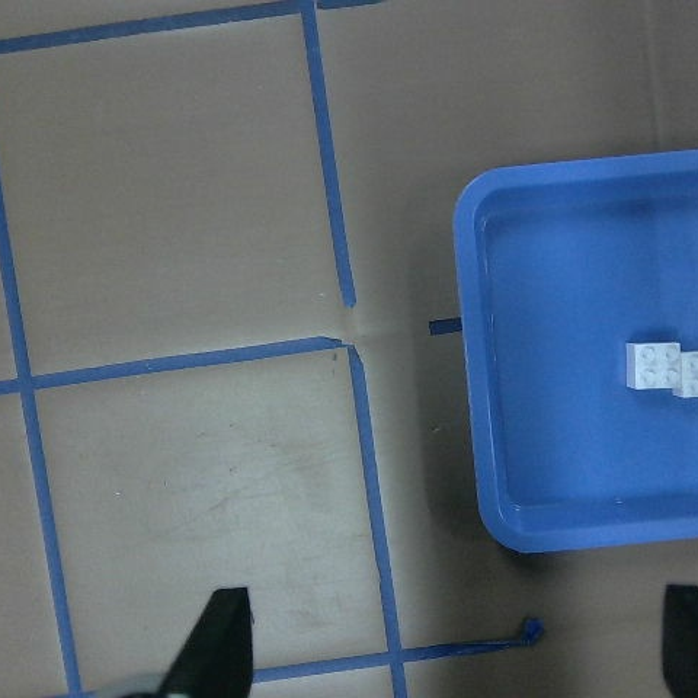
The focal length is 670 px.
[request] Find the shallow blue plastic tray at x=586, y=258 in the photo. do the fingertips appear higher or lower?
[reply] In the photo, the fingertips appear lower than the shallow blue plastic tray at x=586, y=258.
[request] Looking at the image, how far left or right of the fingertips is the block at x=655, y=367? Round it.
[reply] 16 centimeters right, roughly.
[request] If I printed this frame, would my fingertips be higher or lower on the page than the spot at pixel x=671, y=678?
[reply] In the frame, the fingertips appear higher than the spot at pixel x=671, y=678.
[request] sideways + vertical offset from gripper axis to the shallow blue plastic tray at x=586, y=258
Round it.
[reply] The gripper should go 11 centimeters right and 9 centimeters up.
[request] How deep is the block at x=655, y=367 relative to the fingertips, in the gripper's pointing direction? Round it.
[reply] 32 centimeters along the approach axis.
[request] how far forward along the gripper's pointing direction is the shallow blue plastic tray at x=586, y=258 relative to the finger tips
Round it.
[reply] 34 centimeters more.
